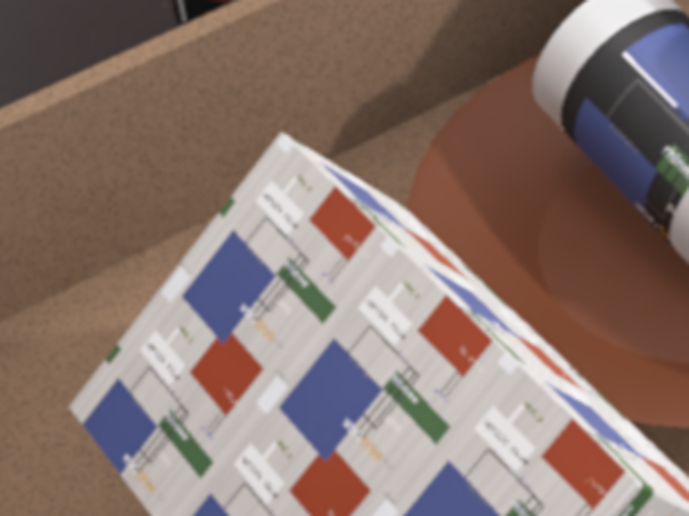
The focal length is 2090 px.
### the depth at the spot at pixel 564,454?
About 18.9 inches from the camera.

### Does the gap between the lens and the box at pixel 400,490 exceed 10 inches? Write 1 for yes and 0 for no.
1

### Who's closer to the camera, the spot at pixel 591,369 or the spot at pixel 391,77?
Should be the spot at pixel 591,369.

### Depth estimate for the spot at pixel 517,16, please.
Its depth is about 28.8 inches.

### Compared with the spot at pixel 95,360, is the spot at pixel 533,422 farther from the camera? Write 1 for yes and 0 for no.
0

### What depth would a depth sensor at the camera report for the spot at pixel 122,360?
It's 22.7 inches away.

